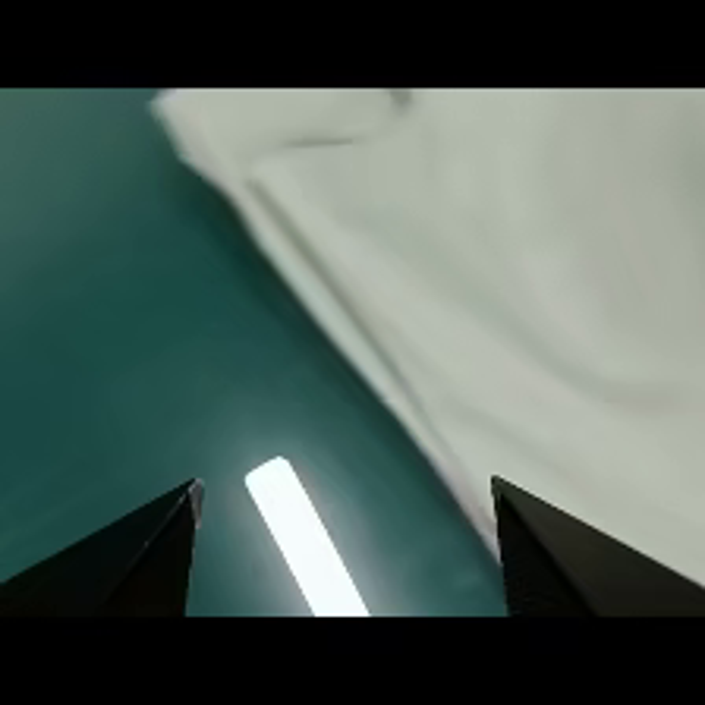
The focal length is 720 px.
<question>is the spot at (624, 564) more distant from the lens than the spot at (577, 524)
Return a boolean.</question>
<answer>false</answer>
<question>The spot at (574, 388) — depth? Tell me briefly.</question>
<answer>Roughly 38.3 centimeters from the viewpoint.</answer>
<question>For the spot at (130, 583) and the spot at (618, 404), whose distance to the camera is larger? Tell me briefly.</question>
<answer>The spot at (618, 404), by depth.</answer>
